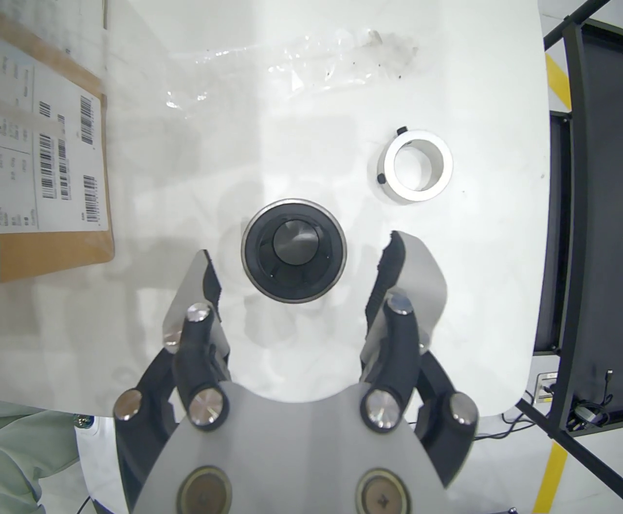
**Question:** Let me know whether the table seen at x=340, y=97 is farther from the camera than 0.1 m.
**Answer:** yes

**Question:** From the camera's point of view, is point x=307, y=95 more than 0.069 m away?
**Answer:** yes

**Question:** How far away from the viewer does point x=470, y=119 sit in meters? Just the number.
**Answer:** 0.17

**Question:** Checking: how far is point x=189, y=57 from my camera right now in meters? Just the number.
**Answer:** 0.17

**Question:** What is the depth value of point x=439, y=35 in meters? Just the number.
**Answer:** 0.16

